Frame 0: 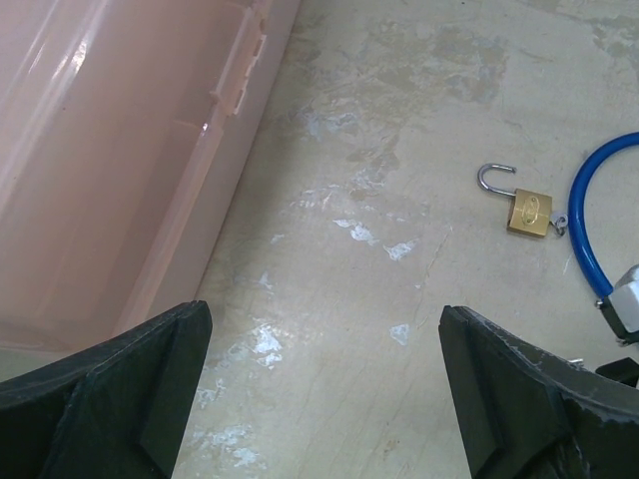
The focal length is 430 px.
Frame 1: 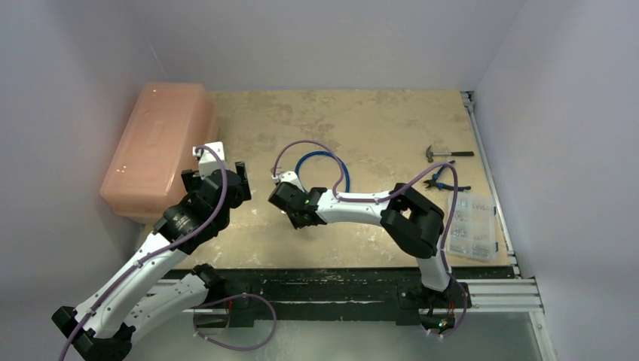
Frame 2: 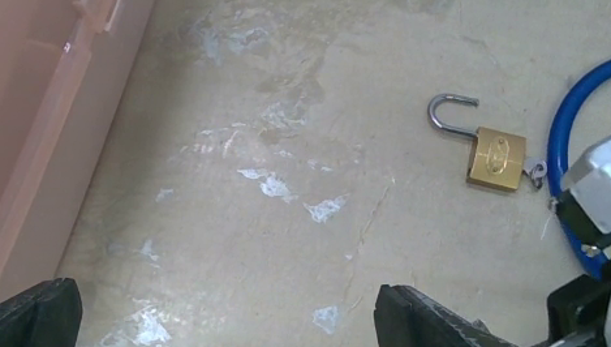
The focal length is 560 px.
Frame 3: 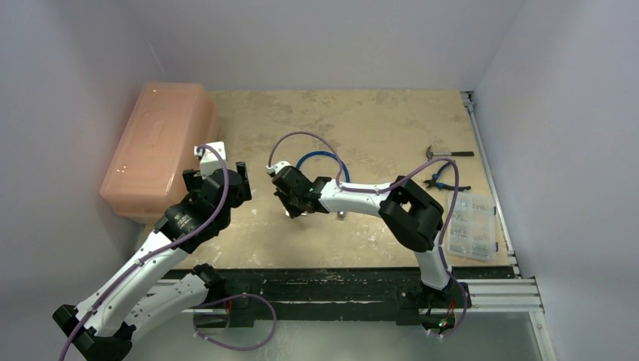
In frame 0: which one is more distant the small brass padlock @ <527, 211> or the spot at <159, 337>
The small brass padlock @ <527, 211> is farther.
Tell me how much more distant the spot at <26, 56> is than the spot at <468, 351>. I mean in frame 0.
Approximately 3in.
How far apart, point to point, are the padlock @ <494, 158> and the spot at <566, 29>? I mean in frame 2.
approx 5in
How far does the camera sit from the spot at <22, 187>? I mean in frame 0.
Roughly 7in.
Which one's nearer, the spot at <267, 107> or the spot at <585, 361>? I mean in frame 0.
It's the spot at <585, 361>.
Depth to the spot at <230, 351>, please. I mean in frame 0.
Its depth is about 14in.
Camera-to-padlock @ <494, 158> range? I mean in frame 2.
The padlock @ <494, 158> sits about 15in away.
